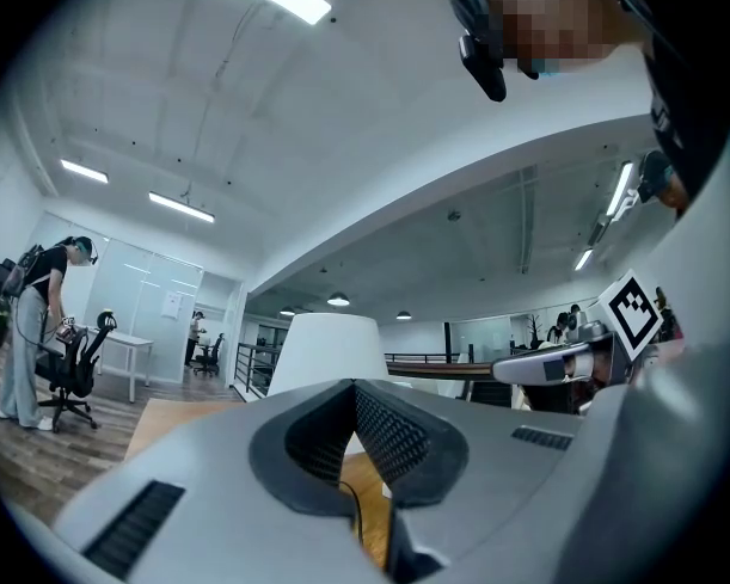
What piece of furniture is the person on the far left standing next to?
A black office chair

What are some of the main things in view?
A grey gripper with black jaws, a white tapered lampshade-like object, people wearing caps, office chairs, a white table, railings and ceiling lights.

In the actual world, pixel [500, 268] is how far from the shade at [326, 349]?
Best guess: 5.51 metres.

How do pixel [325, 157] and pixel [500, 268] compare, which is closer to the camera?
It's pixel [325, 157].

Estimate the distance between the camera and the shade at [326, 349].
Estimated at 0.21 metres.

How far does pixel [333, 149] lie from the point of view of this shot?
It's roughly 2.06 metres from the lens.

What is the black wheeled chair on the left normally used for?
Sitting on at a desk

